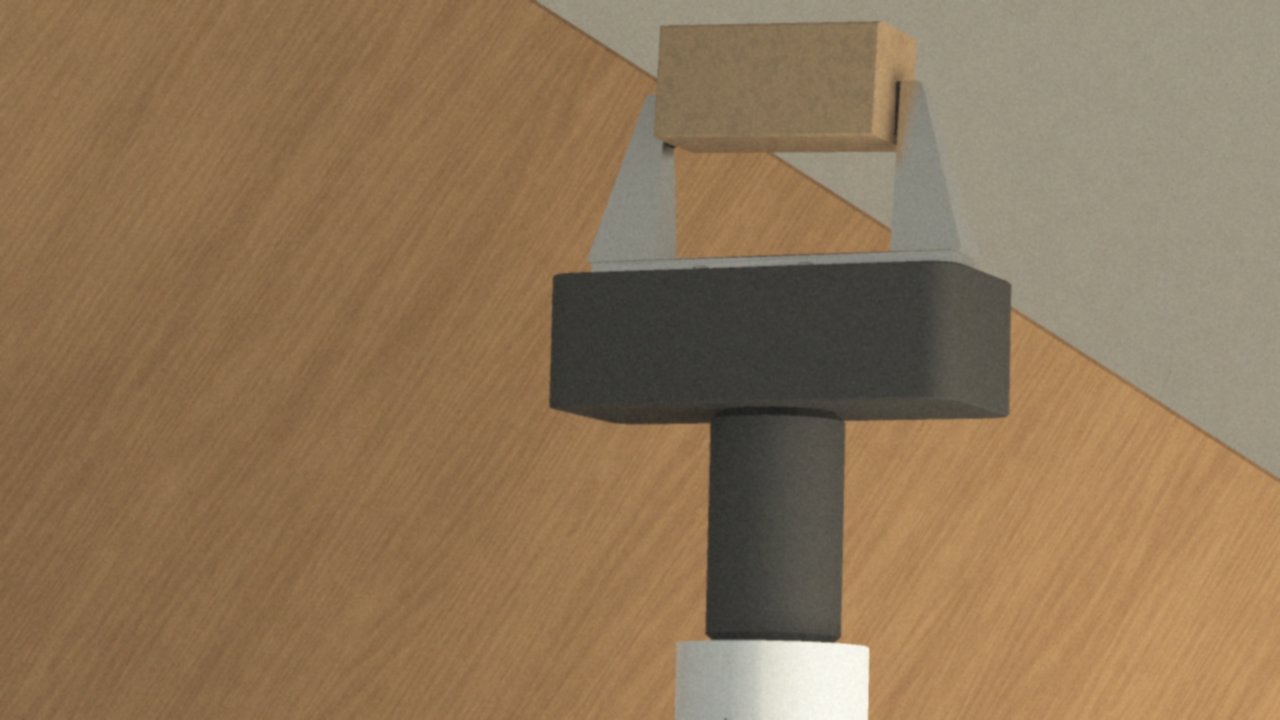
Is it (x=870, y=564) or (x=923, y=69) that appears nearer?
(x=870, y=564)

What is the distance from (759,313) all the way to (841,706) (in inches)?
4.69

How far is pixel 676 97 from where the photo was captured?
1.304 meters

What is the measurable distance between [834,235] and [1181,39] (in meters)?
0.998

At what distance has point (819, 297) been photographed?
1262 mm

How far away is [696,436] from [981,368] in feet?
0.828

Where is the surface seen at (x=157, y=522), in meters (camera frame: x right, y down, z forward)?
(-0.167, 0.056, 1.482)

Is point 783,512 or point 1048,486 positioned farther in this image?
point 1048,486

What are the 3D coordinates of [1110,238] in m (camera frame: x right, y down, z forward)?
(0.270, -0.070, 2.453)

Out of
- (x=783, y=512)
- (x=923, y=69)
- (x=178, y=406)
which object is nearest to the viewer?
(x=783, y=512)

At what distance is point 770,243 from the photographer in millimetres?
1519

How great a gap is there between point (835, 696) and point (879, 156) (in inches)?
47.59

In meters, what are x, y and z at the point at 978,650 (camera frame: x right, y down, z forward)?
(0.119, 0.102, 1.499)

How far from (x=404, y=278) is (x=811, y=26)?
266 mm

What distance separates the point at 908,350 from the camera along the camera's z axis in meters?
1.249

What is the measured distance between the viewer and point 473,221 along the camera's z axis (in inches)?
59.50

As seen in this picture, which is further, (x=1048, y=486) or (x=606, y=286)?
(x=1048, y=486)

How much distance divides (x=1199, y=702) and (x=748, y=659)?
295 millimetres

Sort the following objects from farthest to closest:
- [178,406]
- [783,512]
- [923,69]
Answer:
[923,69], [178,406], [783,512]

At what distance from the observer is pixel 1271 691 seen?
1.505m

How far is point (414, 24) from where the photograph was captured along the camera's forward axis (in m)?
1.522

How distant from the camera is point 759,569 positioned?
1.270 m

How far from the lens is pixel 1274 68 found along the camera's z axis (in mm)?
2480
